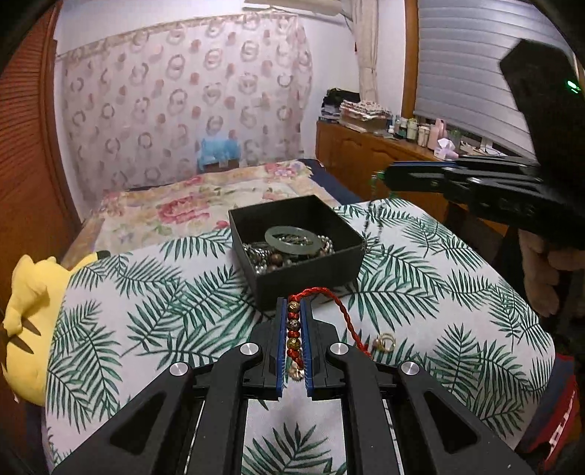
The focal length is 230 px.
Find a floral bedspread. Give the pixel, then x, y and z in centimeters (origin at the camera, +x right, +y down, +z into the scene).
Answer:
(219, 203), at (-34.7, -16.6, 104.9)

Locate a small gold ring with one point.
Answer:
[384, 343]

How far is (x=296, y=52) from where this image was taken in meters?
1.593

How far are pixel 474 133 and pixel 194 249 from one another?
182.4 cm

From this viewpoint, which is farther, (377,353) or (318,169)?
(318,169)

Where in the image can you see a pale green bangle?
(291, 240)

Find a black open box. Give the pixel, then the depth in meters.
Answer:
[305,277], 0.226 meters

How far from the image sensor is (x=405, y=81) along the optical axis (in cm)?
141.2

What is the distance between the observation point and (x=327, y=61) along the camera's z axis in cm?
173.1

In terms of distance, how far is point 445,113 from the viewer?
4.183ft

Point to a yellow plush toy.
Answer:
(30,302)

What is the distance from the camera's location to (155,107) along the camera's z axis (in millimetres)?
1409

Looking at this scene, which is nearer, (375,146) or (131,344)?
(131,344)

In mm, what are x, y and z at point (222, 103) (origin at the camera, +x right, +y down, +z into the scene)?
(-603, -1165, 1671)

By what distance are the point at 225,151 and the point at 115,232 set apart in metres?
1.243

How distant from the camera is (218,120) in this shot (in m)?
1.740

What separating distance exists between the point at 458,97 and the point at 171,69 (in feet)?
7.342

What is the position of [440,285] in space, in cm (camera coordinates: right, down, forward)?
(20.5, 6.4, 26.3)

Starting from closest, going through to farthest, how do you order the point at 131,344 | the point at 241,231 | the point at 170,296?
the point at 131,344 < the point at 170,296 < the point at 241,231

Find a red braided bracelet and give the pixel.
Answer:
[293,329]

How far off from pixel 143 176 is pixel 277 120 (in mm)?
1322

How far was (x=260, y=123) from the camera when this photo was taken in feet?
6.183

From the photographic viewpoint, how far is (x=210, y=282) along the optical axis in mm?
262
